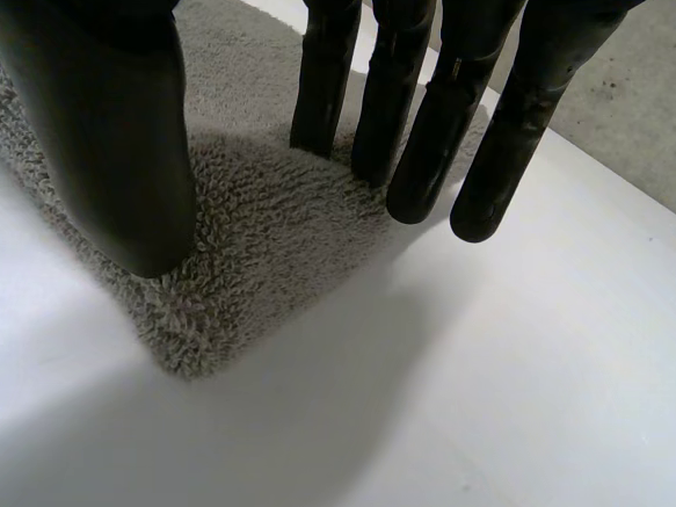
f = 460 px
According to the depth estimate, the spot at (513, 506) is 5.4 inches from the camera.
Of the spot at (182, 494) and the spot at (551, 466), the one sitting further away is the spot at (551, 466).
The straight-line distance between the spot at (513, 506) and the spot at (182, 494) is 3.8 inches.
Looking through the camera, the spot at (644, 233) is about 15.7 inches away.
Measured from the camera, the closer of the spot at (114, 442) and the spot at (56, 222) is the spot at (114, 442).
